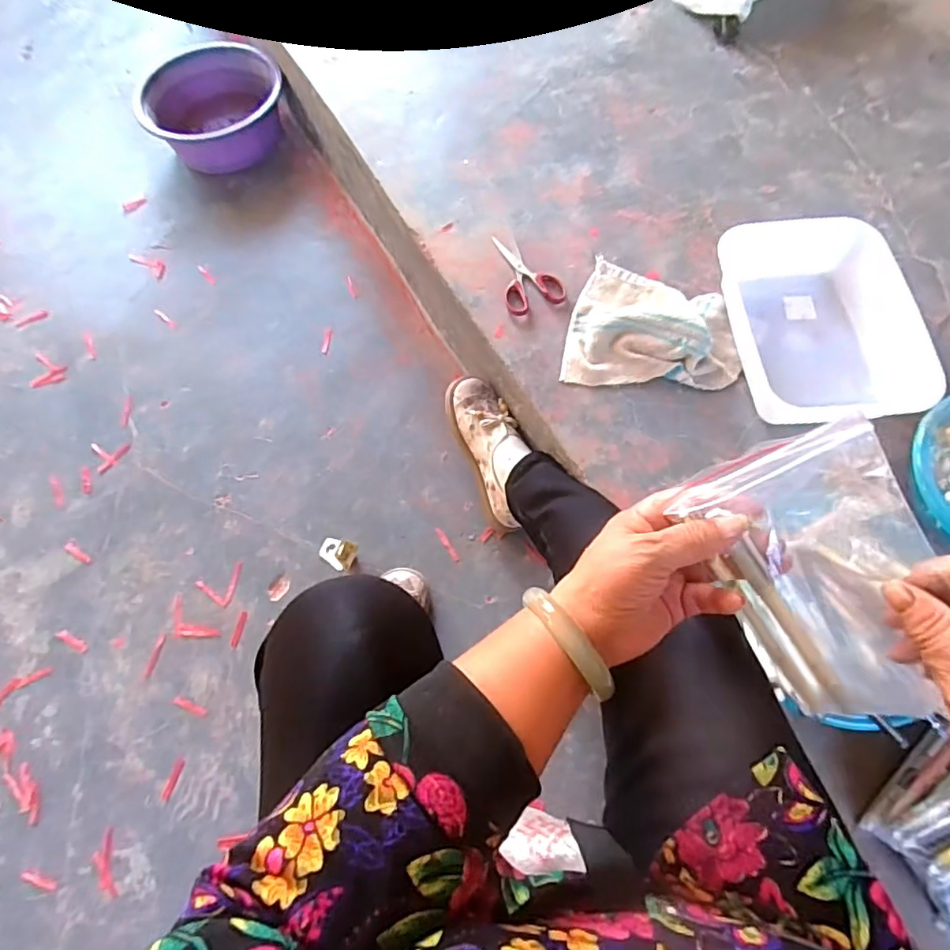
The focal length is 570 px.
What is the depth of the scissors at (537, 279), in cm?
82.6
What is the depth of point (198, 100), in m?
1.13
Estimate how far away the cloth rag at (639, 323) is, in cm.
76.1
